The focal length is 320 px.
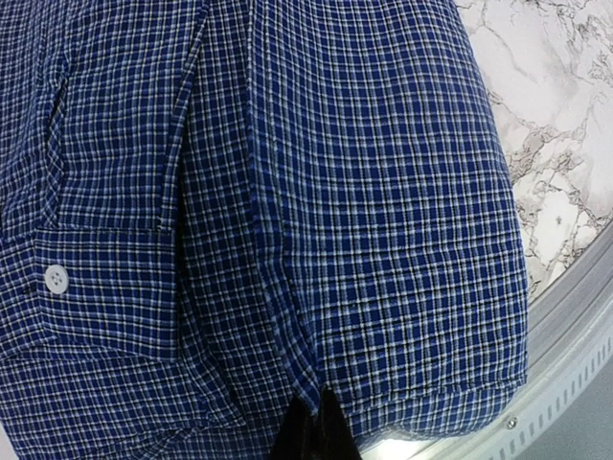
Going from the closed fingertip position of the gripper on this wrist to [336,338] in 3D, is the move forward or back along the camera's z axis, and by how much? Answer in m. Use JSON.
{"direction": "forward", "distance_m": 0.035}

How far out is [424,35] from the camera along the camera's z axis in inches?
5.31

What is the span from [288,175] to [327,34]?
76mm

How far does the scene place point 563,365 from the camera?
0.606 feet

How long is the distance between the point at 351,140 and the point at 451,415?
141mm

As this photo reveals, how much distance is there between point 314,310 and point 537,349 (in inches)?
6.66

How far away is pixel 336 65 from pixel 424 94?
44mm

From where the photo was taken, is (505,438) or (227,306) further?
(505,438)

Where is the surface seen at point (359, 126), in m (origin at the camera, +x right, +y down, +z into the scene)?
(0.021, -0.050, 0.139)

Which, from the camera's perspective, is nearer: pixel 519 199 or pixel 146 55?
pixel 146 55

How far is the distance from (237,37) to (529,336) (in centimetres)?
24.5

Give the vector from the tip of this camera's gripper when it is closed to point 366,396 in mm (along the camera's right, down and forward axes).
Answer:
(22, 16, 34)

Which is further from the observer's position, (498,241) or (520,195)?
(520,195)

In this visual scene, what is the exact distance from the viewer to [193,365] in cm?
12.9

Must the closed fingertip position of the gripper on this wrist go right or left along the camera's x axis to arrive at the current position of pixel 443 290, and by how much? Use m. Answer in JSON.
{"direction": "right", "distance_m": 0.059}

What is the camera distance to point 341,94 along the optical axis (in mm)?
139

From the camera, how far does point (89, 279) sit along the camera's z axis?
11.1 cm

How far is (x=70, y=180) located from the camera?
0.113m

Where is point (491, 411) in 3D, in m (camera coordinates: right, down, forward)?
(0.093, 0.091, 0.133)

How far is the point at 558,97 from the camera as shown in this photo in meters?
0.177

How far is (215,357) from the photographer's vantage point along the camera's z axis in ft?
0.441

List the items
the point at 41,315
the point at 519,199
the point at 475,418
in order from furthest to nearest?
the point at 519,199 → the point at 475,418 → the point at 41,315

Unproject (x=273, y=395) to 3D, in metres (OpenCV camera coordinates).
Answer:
(-0.018, 0.073, 0.135)

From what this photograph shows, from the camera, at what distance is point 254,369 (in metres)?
0.135

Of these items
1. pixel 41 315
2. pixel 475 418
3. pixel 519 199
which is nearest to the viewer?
pixel 41 315

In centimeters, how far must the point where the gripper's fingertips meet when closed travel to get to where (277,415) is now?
5.5

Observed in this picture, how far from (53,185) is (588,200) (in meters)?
0.335
